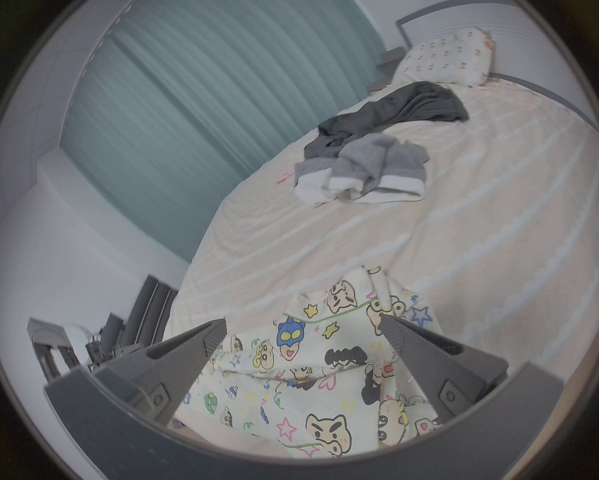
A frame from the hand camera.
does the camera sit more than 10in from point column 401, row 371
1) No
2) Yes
1
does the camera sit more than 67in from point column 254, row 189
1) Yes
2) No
2
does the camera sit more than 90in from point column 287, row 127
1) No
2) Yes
1
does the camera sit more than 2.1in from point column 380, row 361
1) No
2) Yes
2
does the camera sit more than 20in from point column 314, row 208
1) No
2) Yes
1
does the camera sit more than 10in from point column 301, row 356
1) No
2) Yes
1
